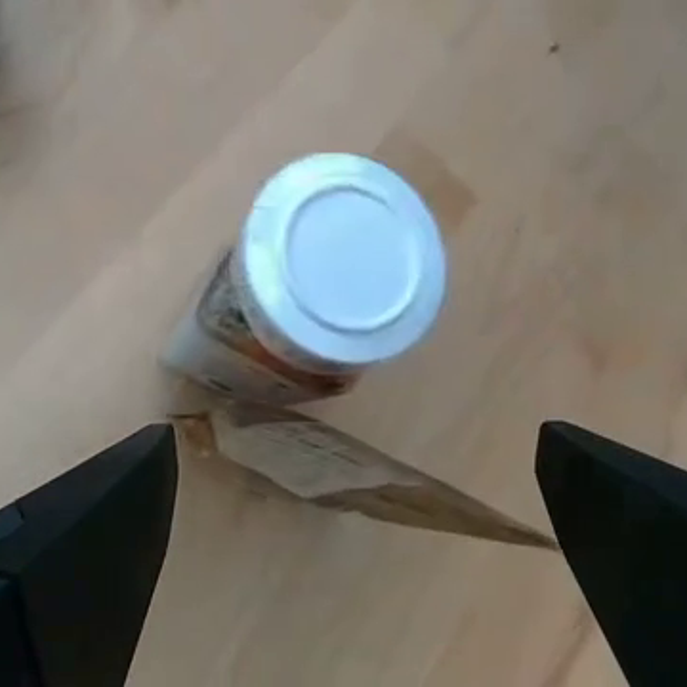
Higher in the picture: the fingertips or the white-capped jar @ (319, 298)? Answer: In the picture, the white-capped jar @ (319, 298) appears higher than the fingertips.
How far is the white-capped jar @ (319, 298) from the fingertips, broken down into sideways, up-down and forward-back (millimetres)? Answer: Estimate: 5 millimeters to the left, 23 millimeters up and 20 millimeters forward.
